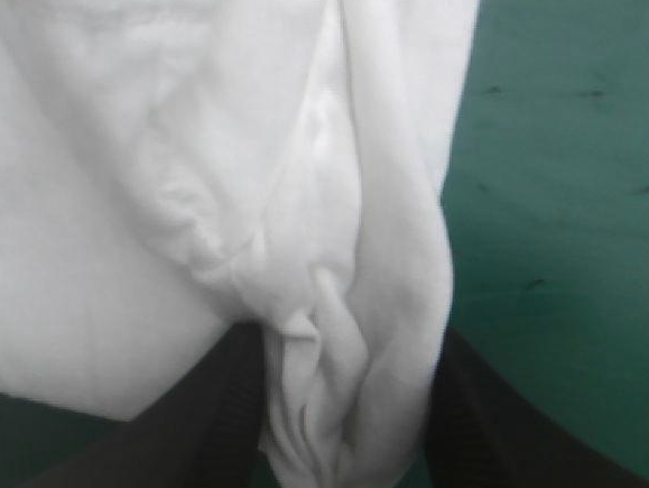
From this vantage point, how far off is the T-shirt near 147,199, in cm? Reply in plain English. The T-shirt near 147,199 appears at a camera distance of 10.3 cm.
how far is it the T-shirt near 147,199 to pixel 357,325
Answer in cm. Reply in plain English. The estimated distance from pixel 357,325 to the T-shirt near 147,199 is 4.7 cm.
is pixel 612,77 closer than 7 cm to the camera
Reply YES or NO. NO
